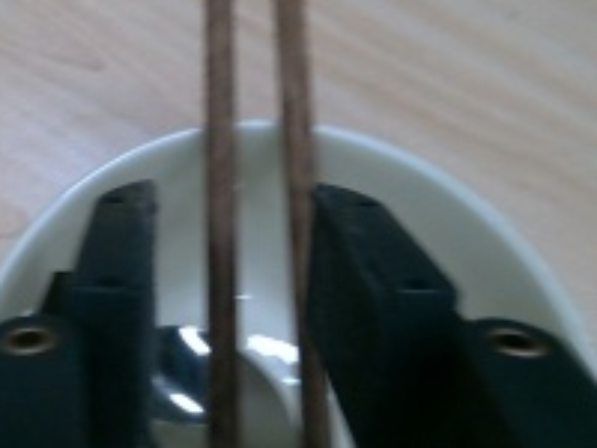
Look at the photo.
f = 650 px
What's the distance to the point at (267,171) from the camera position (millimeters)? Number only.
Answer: 149
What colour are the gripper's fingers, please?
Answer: Black
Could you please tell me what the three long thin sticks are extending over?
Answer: There are only two long thin sticks, and they extend over a bowl.
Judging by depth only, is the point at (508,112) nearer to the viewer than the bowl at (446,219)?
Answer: No.
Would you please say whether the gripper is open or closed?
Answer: It is open
